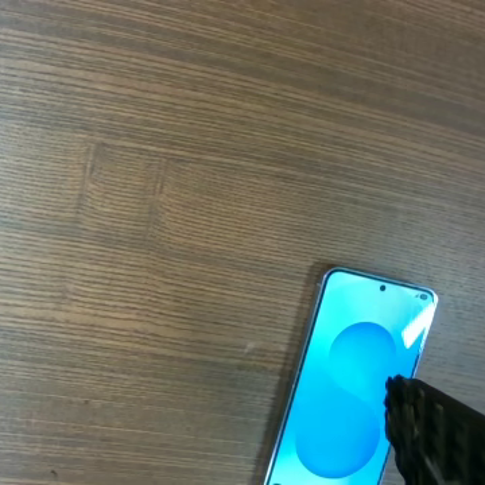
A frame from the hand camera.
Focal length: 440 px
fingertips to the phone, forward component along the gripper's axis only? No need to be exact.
13 centimeters
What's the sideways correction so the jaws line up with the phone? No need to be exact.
10 centimeters to the right
